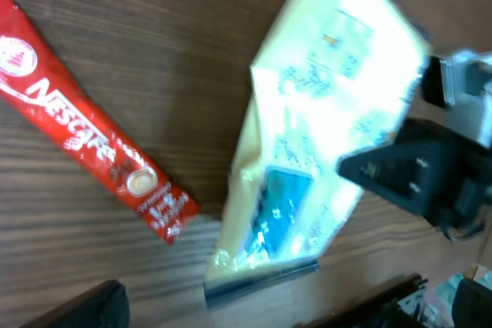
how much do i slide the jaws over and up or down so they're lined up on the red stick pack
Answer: left 11.7 cm and up 5.7 cm
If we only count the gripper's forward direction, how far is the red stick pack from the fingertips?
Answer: approximately 7.5 cm
